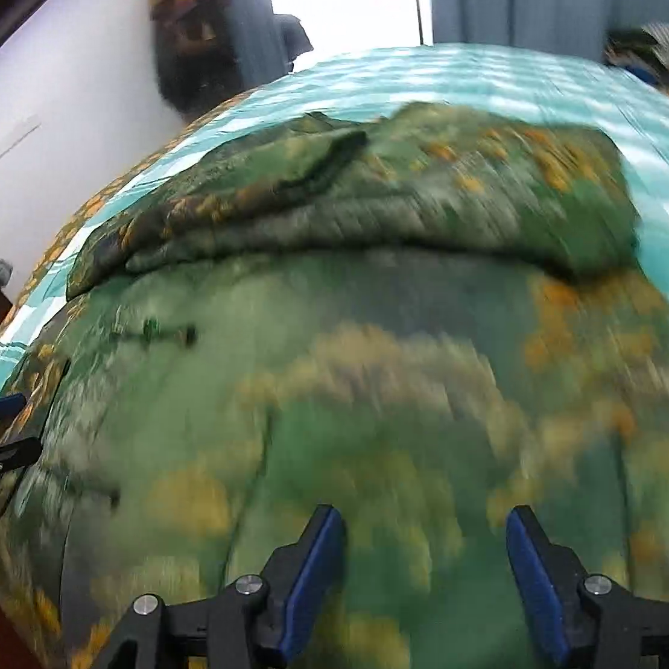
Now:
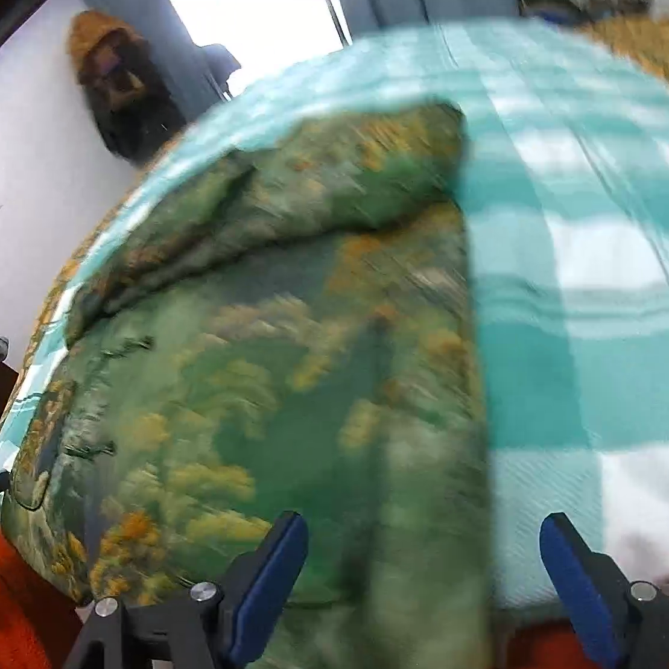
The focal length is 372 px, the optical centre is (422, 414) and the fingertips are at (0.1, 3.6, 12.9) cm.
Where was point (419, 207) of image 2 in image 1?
[616, 264]
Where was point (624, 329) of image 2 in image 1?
out of view
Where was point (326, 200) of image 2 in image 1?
[507, 209]
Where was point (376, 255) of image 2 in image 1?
[577, 316]
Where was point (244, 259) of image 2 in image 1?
[363, 252]
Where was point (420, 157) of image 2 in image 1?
[613, 194]
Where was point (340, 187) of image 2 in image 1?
[522, 197]
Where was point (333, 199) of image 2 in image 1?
[519, 212]
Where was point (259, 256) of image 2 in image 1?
[390, 256]
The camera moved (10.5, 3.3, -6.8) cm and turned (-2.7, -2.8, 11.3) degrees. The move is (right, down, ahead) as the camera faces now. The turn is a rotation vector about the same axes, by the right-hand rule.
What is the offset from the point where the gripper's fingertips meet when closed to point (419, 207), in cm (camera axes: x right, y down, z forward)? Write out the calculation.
In image 1: (616, 264)
Lens distortion: too large to triangulate
Depth by eye: about 23.9 cm
Right of the camera: about -0.2 cm
Down from the camera: about -15.0 cm
Offset = (right, down, depth) - fingertips = (-0.2, -15.0, 23.9) - (0.1, 3.6, 12.9) = (-0.3, -18.6, 11.0) cm
Between the fingers? no
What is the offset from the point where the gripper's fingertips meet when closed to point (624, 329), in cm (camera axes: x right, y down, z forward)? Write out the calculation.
In image 1: out of view, so can't triangulate
Depth by eye: about 18.6 cm
Right of the camera: about 11.6 cm
Down from the camera: about -4.9 cm
Offset = (right, down, depth) - fingertips = (11.6, -4.9, 18.6) - (0.1, 3.6, 12.9) = (11.5, -8.5, 5.7) cm
Between the fingers? no
